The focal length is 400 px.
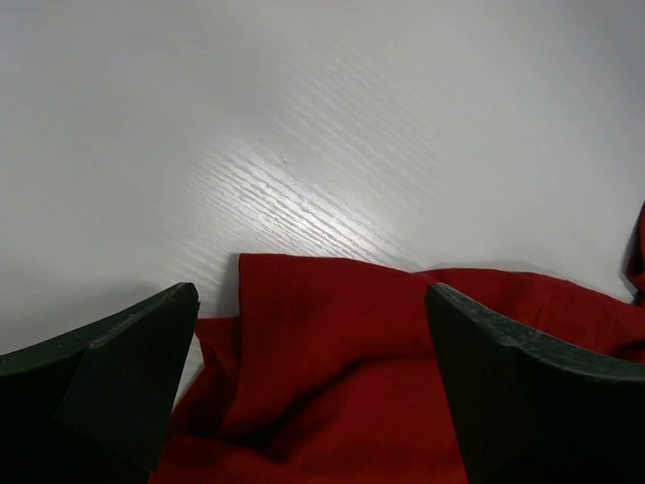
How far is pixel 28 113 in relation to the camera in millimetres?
140

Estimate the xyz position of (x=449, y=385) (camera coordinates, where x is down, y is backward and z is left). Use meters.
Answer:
(0.043, -0.122, -0.039)

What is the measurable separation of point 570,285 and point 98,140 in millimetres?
313

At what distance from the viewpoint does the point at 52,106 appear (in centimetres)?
14.3

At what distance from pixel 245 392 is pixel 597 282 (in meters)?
0.32

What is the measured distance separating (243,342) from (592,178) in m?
0.32

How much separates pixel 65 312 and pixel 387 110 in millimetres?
181

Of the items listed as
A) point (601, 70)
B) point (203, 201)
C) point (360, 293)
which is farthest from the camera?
point (601, 70)

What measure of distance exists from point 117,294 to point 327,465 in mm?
118

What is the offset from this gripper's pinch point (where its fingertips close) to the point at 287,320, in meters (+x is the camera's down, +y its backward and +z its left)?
(0.016, -0.024, 0.011)

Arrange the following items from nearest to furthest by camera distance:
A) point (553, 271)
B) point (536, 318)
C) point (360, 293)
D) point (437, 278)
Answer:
point (360, 293)
point (437, 278)
point (536, 318)
point (553, 271)

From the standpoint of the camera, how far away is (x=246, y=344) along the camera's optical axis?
16.4cm

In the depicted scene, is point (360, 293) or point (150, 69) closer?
point (150, 69)

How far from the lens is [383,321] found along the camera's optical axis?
20.3 cm

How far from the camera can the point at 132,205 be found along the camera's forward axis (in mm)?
157

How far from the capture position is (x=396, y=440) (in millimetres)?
205

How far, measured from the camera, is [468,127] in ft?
0.82

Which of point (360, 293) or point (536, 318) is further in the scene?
point (536, 318)

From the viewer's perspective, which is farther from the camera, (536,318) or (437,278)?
(536,318)

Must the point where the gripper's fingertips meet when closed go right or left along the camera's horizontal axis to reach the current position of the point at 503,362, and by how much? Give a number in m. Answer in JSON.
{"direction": "right", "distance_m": 0.045}

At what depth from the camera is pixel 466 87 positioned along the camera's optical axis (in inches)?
9.74

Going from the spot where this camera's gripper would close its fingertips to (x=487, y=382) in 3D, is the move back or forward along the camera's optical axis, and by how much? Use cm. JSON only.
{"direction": "back", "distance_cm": 5.6}

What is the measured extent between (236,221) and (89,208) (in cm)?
5.8

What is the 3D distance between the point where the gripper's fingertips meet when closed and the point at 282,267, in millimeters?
31

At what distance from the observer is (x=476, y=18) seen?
0.820 ft

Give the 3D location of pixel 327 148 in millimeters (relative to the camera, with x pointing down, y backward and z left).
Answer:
(-50, -200, -1)

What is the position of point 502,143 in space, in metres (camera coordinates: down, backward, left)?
(-0.071, -0.266, -0.120)
